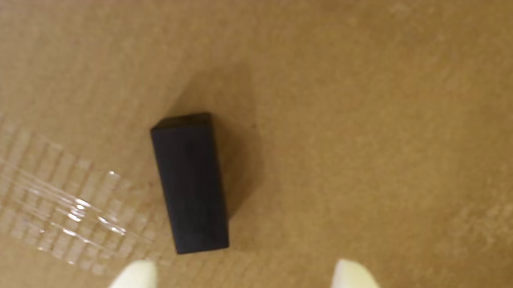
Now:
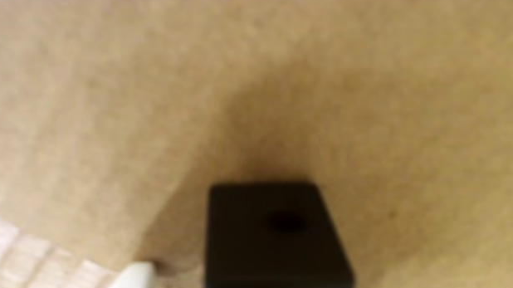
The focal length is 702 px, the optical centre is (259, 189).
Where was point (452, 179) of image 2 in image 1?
[282, 108]
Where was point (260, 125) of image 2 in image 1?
[183, 91]
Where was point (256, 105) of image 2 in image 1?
[180, 81]
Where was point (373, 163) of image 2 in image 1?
[241, 104]
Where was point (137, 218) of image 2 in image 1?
[133, 146]
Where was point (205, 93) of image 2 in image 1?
[156, 78]
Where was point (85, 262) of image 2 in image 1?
[109, 172]
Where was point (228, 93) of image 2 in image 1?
[166, 77]
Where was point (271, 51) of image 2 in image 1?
[182, 55]
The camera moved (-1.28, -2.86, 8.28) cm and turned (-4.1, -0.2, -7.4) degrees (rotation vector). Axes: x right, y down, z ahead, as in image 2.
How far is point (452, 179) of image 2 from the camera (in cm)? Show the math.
Same point in image 1: (282, 108)
Lens distortion: small
Corrected for the turn = (282, 108) rotated by (4.1, 0.2, 7.4) degrees = (298, 61)
Parallax in x = 298 - 452 = -154 px
Pixels from centre = 298 - 259 = 39 px
Depth = (focal length * move right - pixels from centre * move ahead) / parallax = (702 * (-1.28) - 39 * 8.28) / (-154) = (-898.56 - 322.92) / (-154) = -1221.48 / (-154) = 7.9 cm
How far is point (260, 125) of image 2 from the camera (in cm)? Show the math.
Same point in image 1: (183, 91)
Lens distortion: small
Corrected for the turn = (183, 91) rotated by (4.1, 0.2, 7.4) degrees = (201, 30)
Parallax in y = 30 - 125 = -95 px
Pixels from centre = 30 - 189 = -159 px
Depth = (focal length * move down - pixels from centre * move ahead) / parallax = (702 * (-2.86) - (-159) * 8.28) / (-95) = (-2007.72 - (-1316.52)) / (-95) = -691.2 / (-95) = 7.3 cm
